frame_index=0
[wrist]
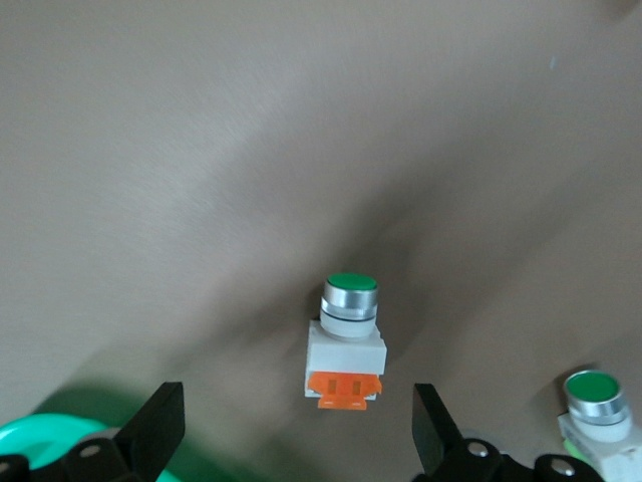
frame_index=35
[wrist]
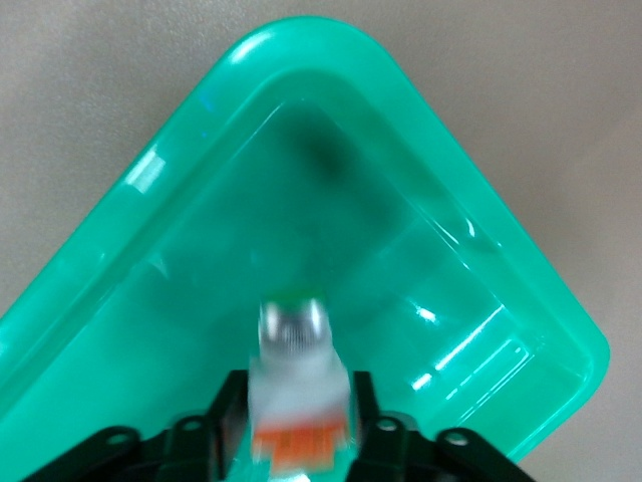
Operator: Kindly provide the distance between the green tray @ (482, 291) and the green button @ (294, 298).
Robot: 11.3 cm
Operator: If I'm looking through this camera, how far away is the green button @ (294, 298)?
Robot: 15.8 cm
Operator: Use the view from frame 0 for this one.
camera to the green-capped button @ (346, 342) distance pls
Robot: 18.4 cm
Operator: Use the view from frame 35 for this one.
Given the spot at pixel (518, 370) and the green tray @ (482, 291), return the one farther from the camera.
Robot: the spot at pixel (518, 370)
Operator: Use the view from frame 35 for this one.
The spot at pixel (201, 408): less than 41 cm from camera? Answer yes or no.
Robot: yes
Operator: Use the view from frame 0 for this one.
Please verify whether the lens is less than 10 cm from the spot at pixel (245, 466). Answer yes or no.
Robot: no
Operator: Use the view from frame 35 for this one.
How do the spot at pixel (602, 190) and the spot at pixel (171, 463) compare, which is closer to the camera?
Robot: the spot at pixel (171, 463)
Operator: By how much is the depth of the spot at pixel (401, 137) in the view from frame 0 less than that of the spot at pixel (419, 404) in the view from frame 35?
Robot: 5.0 cm
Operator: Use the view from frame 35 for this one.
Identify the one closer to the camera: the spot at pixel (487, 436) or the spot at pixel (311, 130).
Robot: the spot at pixel (311, 130)
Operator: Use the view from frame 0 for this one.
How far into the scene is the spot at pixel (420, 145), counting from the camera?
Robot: 19.1 cm
